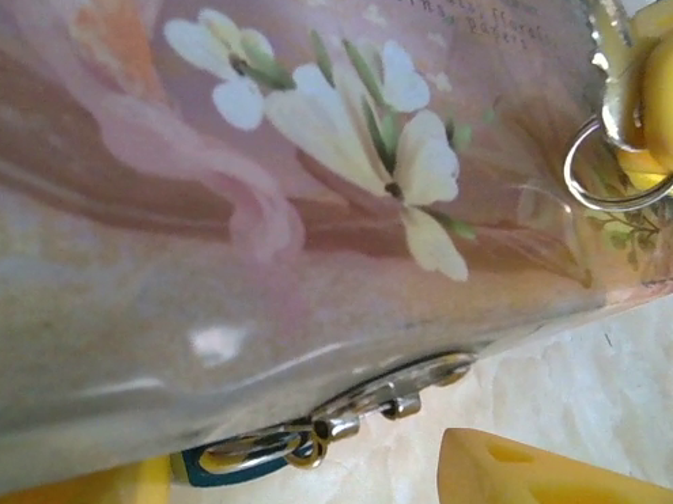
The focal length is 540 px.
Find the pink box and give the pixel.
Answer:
(146, 173)

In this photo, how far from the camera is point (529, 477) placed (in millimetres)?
74

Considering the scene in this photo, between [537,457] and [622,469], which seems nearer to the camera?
[537,457]

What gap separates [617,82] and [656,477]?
0.226m

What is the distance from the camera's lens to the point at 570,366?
23.1 centimetres

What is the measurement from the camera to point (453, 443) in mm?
87

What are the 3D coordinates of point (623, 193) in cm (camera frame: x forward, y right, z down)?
(9.1, 4.7, -1.0)

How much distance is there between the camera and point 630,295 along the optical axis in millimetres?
86

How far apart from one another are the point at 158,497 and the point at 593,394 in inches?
7.99

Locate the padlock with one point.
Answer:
[200,466]

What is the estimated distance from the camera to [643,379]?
0.269 metres

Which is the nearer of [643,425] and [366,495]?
[366,495]

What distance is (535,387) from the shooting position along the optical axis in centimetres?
20.8

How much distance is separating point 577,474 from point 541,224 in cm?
3.5

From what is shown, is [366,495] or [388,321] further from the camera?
[366,495]

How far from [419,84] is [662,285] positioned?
0.061 metres

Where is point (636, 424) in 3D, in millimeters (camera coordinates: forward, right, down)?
(247, 135, 78)

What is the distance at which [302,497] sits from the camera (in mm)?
129

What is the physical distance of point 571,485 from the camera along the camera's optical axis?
7.3 cm
